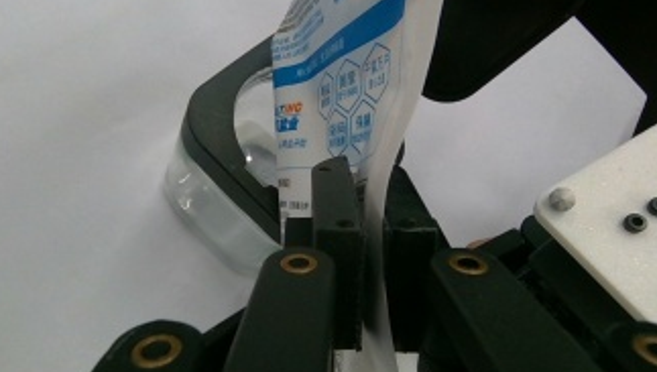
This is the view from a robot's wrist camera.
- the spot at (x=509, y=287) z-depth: 6.8 cm
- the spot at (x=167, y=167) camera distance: 20.4 cm
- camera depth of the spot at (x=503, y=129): 34.9 cm
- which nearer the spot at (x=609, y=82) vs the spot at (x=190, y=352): the spot at (x=190, y=352)
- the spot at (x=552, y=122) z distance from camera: 37.9 cm
